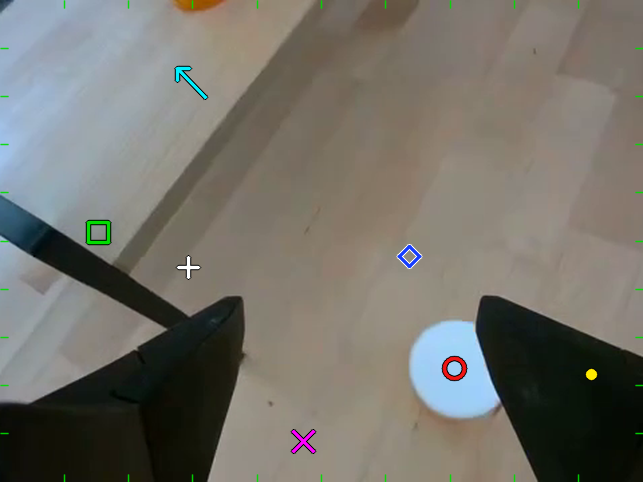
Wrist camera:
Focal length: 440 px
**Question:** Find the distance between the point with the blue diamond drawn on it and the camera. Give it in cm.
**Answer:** 30.5 centimeters

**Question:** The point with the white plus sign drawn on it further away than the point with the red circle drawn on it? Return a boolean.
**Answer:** true

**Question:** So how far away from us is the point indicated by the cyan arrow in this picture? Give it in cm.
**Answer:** 21.1 centimeters

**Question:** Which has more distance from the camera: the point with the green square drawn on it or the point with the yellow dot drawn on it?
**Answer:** the point with the green square drawn on it

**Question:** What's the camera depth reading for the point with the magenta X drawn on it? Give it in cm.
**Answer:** 25.7 centimeters

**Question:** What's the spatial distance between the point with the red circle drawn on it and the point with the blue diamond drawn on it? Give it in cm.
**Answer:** 11.6 centimeters

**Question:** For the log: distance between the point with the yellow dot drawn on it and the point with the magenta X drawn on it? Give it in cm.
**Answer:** 22.0 centimeters

